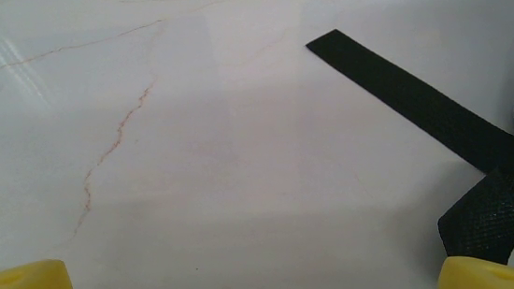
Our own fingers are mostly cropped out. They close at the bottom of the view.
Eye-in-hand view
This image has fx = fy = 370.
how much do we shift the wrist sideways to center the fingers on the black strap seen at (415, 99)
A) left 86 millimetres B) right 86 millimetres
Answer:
B
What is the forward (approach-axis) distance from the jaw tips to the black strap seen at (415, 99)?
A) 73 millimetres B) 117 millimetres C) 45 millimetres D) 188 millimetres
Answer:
B
